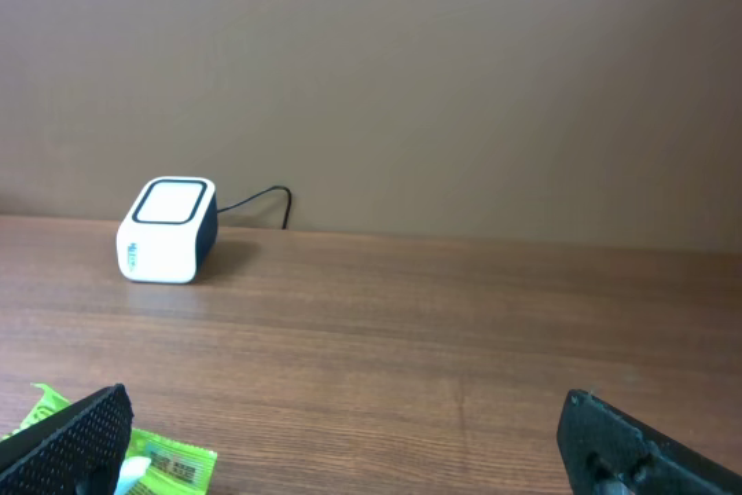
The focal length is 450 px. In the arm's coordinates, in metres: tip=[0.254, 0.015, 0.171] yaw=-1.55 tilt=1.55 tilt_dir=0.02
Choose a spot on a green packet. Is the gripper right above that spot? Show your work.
Green packet: at (182, 462)
Where the gripper would land: below the image
Offset right in the image ≈ -0.098 m
Offset up in the image ≈ 0.122 m
Image right, in the arm's axes = (cos(yaw), sin(yaw)) = (cos(-1.55), sin(-1.55)) = (0.021, -1.000)
Image up, in the arm's axes = (-sin(yaw), cos(yaw)) = (1.000, 0.021)
Move = offset right · image right + offset up · image up = -0.098 · (0.021, -1.000) + 0.122 · (1.000, 0.021) = (0.120, 0.101) m
Target = tip + move = (0.254, 0.015) + (0.120, 0.101) = (0.374, 0.116) m
Distance to move = √(0.120² + 0.101²) = 0.157 m
Lined up (within 0.02 m)? 0.157 ≥ 0.02, so no
